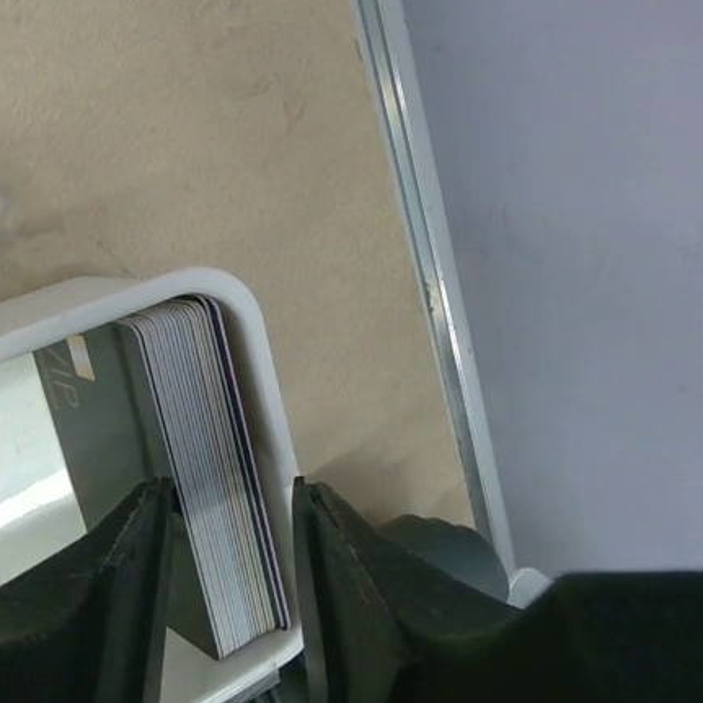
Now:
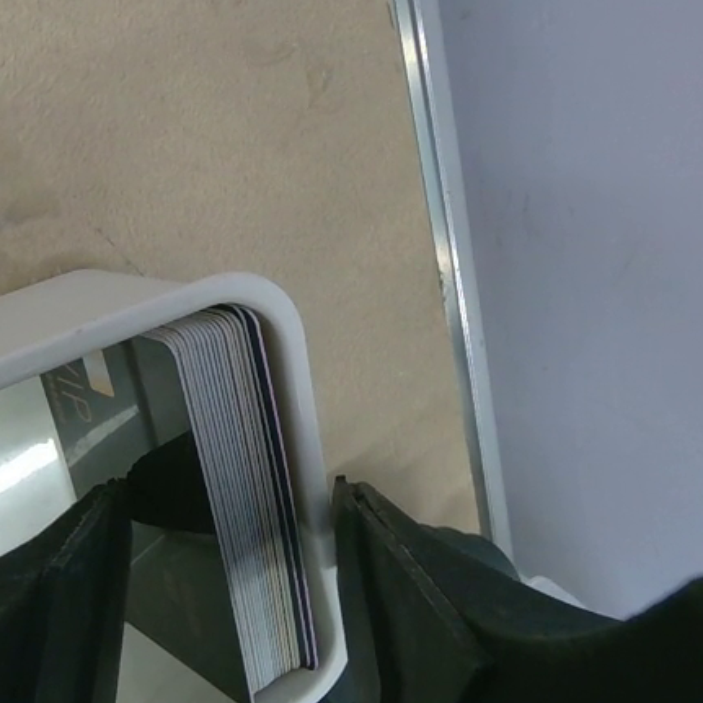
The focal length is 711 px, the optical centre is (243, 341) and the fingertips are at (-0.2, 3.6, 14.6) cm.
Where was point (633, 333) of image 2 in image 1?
[606, 333]
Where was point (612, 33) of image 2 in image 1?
[563, 58]
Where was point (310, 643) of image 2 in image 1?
[282, 604]
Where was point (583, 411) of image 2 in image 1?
[567, 411]
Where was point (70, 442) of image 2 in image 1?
[64, 426]
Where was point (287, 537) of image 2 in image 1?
[251, 494]
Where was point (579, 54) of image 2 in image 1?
[537, 78]
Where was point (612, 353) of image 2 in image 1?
[589, 353]
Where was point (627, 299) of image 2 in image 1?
[597, 301]
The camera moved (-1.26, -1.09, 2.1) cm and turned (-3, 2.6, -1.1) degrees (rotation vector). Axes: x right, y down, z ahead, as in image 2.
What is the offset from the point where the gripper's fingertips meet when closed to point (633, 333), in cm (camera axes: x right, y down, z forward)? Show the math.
In image 1: (606, 333)
Lens distortion: small
Corrected for the turn = (606, 333) rotated by (3, -2.6, 1.1) degrees = (567, 303)
Shift in x = 567 − 633 = -66 px
Pixels from centre = 567 − 243 = 324 px
Depth = (focal length × move right − pixels from centre × move ahead) / shift = (711 × (-1.26) − 324 × 2.1) / (-66) = (-895.86 − 680.4) / (-66) = -1576.26 / (-66) = 23.9 cm
Right of the camera ≈ 13.3 cm
Down from the camera ≈ -0.3 cm
Offset = (right, down, depth) − fingertips = (13.3, -0.3, 23.9) − (-0.2, 3.6, 14.6) = (13.5, -3.9, 9.3) cm
Is that point where the fingertips would close? no
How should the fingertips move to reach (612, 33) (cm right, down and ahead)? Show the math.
In image 1: (563, 58)
Lens distortion: small
Corrected for the turn = (563, 58) rotated by (3, -2.6, 1.1) degrees = (537, 26)
Shift in x = 537 − 612 = -75 px
Pixels from centre = 537 − 243 = 294 px
Depth = (focal length × move right − pixels from centre × move ahead) / shift = (711 × (-1.26) − 294 × 2.1) / (-75) = (-895.86 − 617.4) / (-75) = -1513.26 / (-75) = 20.2 cm
Right of the camera ≈ 10.7 cm
Down from the camera ≈ -8.8 cm
Offset = (right, down, depth) − fingertips = (10.7, -8.8, 20.2) − (-0.2, 3.6, 14.6) = (10.9, -12.4, 5.6) cm
Is that point where the fingertips would close? no
